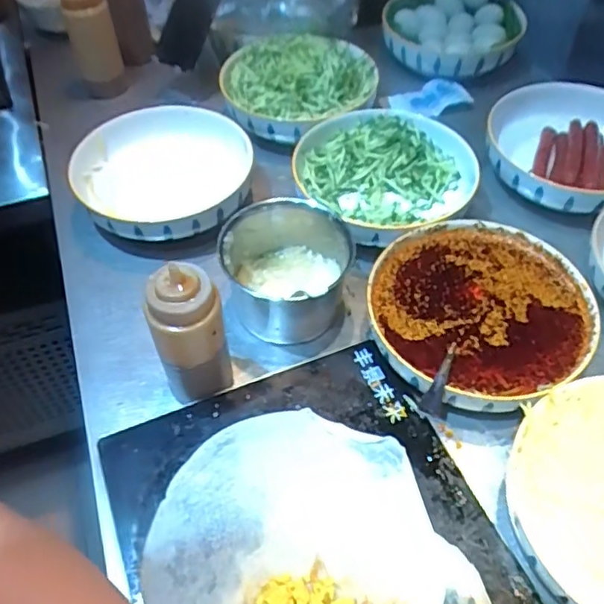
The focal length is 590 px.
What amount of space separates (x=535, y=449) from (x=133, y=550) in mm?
352

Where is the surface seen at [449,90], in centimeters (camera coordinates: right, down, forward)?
(24.1, -34.7, 97.4)

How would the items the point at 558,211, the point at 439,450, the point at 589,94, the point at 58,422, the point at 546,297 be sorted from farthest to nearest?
the point at 58,422
the point at 589,94
the point at 558,211
the point at 546,297
the point at 439,450

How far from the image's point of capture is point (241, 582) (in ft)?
1.572

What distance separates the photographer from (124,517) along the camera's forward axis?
518 mm

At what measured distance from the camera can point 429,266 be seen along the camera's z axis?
669mm

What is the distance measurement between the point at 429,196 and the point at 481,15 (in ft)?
1.542

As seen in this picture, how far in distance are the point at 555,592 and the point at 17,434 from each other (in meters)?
1.061

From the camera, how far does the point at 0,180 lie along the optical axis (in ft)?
2.781

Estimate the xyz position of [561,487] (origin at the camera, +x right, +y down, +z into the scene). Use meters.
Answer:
(0.218, 0.155, 0.499)

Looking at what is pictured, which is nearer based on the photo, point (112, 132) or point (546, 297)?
point (546, 297)

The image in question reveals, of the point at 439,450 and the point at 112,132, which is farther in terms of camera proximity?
the point at 112,132

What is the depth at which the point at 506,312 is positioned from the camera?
62.1 cm

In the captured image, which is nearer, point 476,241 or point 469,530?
point 469,530

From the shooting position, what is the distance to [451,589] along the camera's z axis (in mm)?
475

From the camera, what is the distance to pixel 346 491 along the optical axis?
0.523m

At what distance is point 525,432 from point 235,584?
0.278 meters

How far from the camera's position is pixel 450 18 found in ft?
3.538

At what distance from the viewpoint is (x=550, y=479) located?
1.651 feet

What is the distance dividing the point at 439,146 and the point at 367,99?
0.480 feet

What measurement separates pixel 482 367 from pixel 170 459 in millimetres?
311

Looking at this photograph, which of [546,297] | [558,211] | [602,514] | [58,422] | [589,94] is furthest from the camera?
[58,422]

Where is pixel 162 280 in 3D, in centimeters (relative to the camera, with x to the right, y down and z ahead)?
(-11.8, -1.8, 50.0)
